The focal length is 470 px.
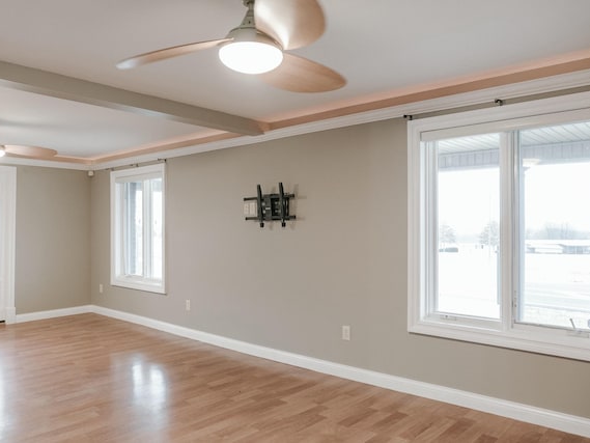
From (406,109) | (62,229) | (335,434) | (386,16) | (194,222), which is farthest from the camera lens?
(62,229)

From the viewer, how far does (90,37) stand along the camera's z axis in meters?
2.66

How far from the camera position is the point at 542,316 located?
3.23 metres

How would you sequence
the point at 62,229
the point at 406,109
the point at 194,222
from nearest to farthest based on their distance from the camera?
the point at 406,109 < the point at 194,222 < the point at 62,229

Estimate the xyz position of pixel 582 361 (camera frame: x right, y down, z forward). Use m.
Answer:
(1.82, 0.89, 2.97)

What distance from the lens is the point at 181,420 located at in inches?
129

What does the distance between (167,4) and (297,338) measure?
3.23 meters

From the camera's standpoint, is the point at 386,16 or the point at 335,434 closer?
the point at 386,16

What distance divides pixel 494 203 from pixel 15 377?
14.2 ft

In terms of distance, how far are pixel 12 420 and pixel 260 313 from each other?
2.31m

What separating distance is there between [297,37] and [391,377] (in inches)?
114

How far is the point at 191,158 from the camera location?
5.78m

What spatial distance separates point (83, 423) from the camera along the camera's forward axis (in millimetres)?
3252

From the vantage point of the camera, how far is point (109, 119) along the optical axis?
4676 mm

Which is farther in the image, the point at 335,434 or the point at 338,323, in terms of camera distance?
the point at 338,323

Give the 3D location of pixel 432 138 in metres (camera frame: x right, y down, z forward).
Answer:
(1.07, -0.64, 3.65)

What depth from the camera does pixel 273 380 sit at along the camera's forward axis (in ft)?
13.6

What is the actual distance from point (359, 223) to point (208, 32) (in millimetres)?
2100

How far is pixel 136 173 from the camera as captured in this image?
21.7 ft

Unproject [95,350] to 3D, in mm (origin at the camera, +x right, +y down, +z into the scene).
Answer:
(-2174, 1406, 5241)

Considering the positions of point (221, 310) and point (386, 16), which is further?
point (221, 310)

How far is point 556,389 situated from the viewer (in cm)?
306

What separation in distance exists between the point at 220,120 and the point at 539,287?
296 cm
